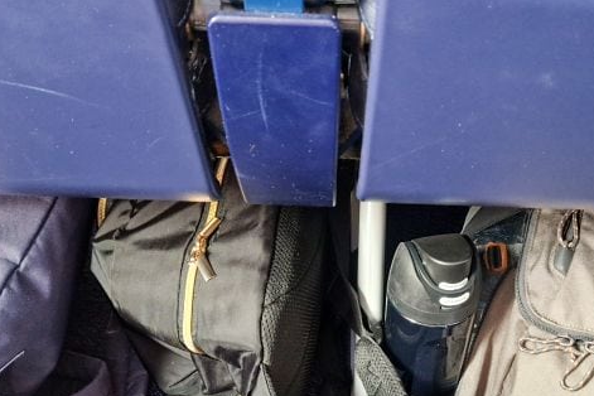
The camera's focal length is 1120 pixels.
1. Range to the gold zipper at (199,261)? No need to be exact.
984 mm.
